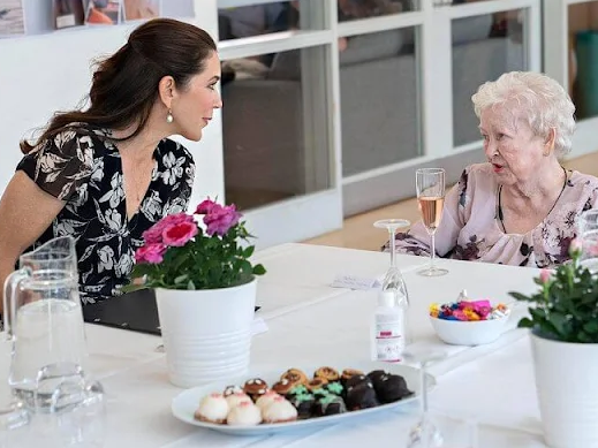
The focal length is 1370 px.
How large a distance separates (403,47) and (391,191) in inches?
30.6

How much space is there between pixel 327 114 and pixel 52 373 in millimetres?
4758

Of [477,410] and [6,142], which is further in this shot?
[6,142]

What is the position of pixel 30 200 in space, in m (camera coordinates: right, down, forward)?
(-0.60, -0.05, 3.10)

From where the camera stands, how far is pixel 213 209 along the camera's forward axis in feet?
7.25

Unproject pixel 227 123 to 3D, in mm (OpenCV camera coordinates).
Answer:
(-328, -460, 6301)

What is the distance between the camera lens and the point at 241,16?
20.2ft

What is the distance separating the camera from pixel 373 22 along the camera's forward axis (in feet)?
23.0

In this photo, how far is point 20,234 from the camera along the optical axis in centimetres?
308

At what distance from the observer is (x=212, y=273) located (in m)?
2.18

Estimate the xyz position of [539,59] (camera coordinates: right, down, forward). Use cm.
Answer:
(147, -101, 838)

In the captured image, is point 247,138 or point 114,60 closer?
point 114,60

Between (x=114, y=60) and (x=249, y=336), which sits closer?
(x=249, y=336)

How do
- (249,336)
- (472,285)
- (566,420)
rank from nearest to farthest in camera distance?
1. (566,420)
2. (249,336)
3. (472,285)

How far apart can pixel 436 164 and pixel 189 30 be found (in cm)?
447

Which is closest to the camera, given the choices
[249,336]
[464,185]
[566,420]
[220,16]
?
[566,420]

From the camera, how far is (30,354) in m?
2.06

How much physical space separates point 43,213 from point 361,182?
13.4ft

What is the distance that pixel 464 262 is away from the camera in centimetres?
311

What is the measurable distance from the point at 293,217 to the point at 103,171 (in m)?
3.34

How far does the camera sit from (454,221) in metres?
3.46

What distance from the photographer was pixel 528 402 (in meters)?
2.08

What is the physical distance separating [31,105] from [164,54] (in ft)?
6.34
